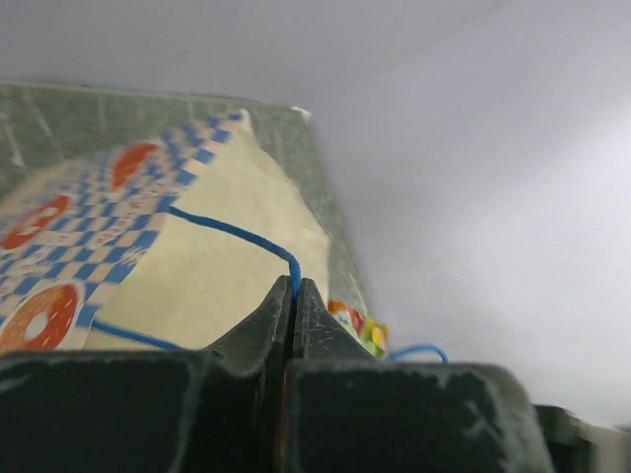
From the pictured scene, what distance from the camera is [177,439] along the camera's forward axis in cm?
3.4

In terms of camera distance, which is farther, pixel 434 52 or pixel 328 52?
pixel 434 52

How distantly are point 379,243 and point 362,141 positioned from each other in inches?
9.56

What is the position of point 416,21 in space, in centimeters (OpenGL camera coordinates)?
(17.1, 36.6, -64.2)

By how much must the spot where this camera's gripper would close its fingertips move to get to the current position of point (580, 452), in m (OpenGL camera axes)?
(0.166, -0.116, -0.091)

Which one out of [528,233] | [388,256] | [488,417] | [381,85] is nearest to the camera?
[488,417]

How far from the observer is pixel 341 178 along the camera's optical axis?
93.8 centimetres

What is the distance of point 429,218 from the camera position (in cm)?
84.3

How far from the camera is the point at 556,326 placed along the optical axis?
0.76 m

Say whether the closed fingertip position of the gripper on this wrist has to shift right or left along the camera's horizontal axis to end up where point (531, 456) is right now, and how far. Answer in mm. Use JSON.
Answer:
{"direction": "right", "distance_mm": 16}

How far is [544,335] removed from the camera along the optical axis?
77.0 centimetres

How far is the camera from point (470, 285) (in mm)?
827

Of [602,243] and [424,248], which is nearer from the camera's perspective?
[602,243]

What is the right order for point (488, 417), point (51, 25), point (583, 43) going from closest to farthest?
point (488, 417), point (51, 25), point (583, 43)

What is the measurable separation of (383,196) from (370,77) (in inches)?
10.27

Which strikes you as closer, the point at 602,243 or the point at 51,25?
the point at 51,25

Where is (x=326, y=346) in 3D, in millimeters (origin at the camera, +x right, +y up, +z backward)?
(3, -23, -82)

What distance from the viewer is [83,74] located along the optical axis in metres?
0.48

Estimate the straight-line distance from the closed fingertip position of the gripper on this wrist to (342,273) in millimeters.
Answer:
716

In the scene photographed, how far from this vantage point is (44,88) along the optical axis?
0.46 metres

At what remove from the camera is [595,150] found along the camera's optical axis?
657 millimetres

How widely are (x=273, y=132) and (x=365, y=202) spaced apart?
273 millimetres

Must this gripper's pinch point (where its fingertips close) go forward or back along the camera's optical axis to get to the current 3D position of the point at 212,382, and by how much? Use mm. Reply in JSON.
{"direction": "back", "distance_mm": 109}

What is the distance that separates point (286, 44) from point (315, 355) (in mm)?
599

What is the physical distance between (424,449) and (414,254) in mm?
879

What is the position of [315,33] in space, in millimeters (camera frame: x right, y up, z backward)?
(2, 311, -581)

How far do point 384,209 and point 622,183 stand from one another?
17.33 inches
